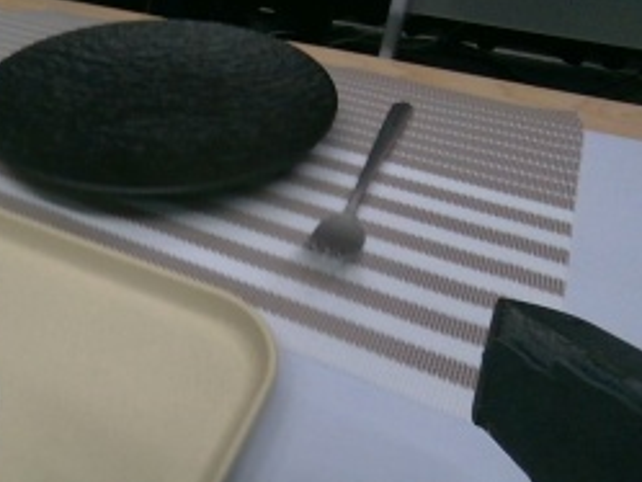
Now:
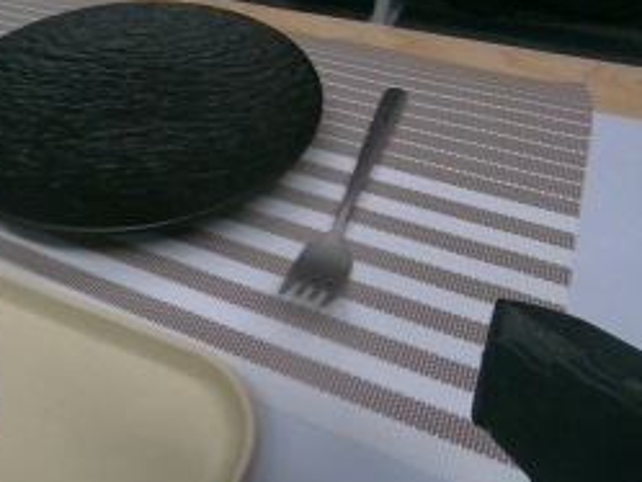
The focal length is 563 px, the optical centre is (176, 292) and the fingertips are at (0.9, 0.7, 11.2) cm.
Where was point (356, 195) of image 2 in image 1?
[367, 184]
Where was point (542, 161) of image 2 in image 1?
[538, 165]
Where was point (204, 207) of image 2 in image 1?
[226, 177]
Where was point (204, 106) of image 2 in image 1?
[227, 106]
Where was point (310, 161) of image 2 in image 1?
[324, 155]
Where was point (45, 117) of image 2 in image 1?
[79, 108]
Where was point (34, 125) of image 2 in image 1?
[69, 113]
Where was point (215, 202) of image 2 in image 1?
[239, 174]
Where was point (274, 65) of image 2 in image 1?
[292, 74]
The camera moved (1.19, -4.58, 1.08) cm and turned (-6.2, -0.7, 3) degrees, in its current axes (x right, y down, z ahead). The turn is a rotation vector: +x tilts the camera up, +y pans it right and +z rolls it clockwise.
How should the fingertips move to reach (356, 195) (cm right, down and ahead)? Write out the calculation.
Same point in image 1: (367, 184)
Lens distortion: small
Without the rotation = (367, 184) rotated by (6.2, 0.7, -3) degrees = (373, 108)
Parallax in y = 108 − 195 = -87 px
Pixels from centre = 108 − 292 = -184 px
Depth = (focal length × move down − pixels from centre × move ahead) ÷ parallax = (563 × (-4.58) − (-184) × 1.08) ÷ (-87) = (-2578.54 − (-198.72)) ÷ (-87) = -2379.82 ÷ (-87) = 27.4 cm
Right of the camera = (x − centre x) × depth ÷ focal length = (356 − 176) × 27.4 ÷ 563 = 8.8 cm
Down from the camera = (y − centre y) × depth ÷ focal length = (195 − 292) × 27.4 ÷ 563 = -4.7 cm
Offset = (right, down, depth) − fingertips = (8.8, -4.7, 27.4) − (0.9, 0.7, 11.2) = (7.9, -5.4, 16.2) cm
Between the fingers? no
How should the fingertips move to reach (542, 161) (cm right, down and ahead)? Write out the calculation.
Same point in image 1: (538, 165)
Lens distortion: small
Without the rotation = (538, 165) rotated by (6.2, 0.7, -3) degrees = (551, 78)
Parallax in y = 78 − 161 = -83 px
Pixels from centre = 78 − 292 = -214 px
Depth = (focal length × move down − pixels from centre × move ahead) ÷ parallax = (563 × (-4.58) − (-214) × 1.08) ÷ (-83) = (-2578.54 − (-231.12)) ÷ (-83) = -2347.42 ÷ (-83) = 28.3 cm
Right of the camera ≈ 18.6 cm
Down from the camera ≈ -6.7 cm
Offset = (right, down, depth) − fingertips = (18.6, -6.7, 28.3) − (0.9, 0.7, 11.2) = (17.7, -7.4, 17.1) cm
Between the fingers? no
